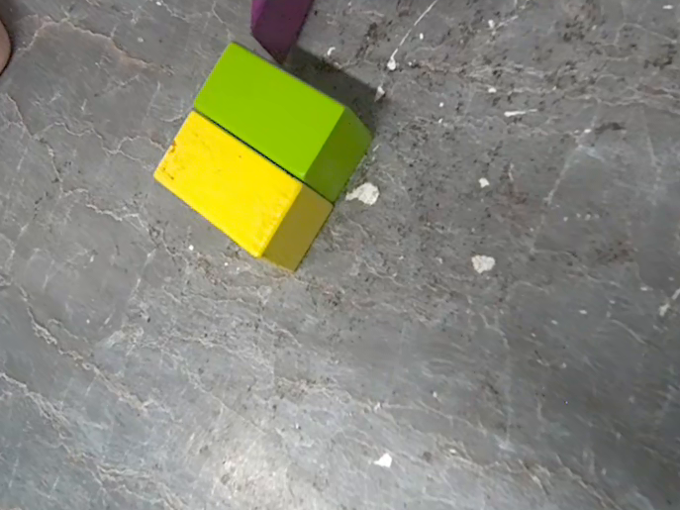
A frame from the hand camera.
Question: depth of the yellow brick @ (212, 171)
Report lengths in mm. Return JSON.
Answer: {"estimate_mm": 248}

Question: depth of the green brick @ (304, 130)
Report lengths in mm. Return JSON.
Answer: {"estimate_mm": 237}

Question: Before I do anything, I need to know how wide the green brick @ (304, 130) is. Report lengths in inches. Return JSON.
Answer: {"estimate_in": 1.1}

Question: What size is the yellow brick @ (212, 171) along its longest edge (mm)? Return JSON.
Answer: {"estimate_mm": 64}

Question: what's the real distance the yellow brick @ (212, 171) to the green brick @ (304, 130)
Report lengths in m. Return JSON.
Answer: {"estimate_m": 0.039}

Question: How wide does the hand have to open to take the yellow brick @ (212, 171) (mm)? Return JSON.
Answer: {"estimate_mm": 29}

